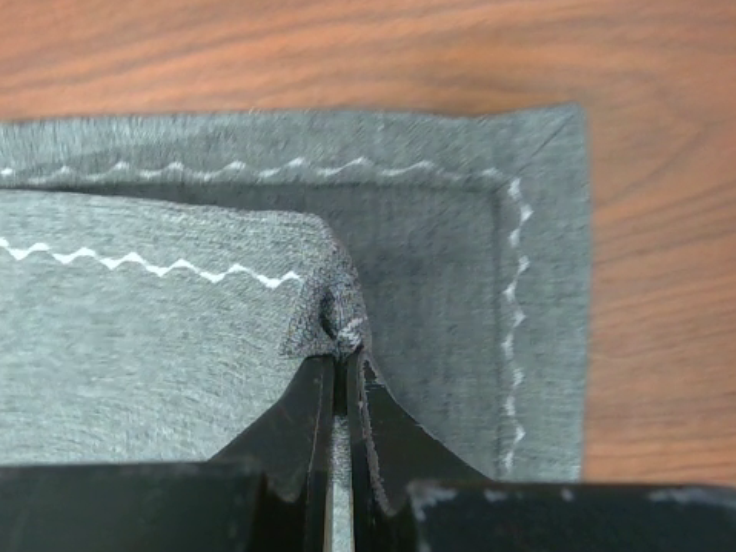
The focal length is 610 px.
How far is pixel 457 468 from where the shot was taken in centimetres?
8.0

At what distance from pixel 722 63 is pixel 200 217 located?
17.1cm

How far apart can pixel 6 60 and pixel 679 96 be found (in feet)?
0.76

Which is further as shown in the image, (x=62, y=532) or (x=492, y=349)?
(x=492, y=349)

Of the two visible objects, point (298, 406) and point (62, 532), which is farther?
point (298, 406)

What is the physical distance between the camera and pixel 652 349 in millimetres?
204

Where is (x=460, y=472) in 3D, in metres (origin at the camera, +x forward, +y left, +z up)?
(0.079, -0.012, -0.026)

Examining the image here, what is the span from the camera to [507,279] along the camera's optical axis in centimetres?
20.2

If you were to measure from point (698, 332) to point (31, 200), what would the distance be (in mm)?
240

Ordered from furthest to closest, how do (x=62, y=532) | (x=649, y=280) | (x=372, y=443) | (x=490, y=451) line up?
(x=490, y=451), (x=649, y=280), (x=372, y=443), (x=62, y=532)

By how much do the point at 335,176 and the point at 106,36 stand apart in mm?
95

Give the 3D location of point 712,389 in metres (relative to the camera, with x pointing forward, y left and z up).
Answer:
(0.204, -0.115, -0.038)

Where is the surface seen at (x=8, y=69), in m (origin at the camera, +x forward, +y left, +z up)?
(0.219, 0.133, 0.076)

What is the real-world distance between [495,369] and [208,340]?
0.345 feet

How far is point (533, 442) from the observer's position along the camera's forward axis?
216mm

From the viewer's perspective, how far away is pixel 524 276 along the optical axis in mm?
201

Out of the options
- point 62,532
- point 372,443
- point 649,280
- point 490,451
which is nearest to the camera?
point 62,532

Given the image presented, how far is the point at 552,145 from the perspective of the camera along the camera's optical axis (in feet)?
0.62

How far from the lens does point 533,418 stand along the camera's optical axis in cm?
21.3

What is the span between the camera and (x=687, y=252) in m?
0.20

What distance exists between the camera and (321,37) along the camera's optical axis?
197 millimetres

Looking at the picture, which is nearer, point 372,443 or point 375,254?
point 372,443

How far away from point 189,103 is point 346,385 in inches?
5.09
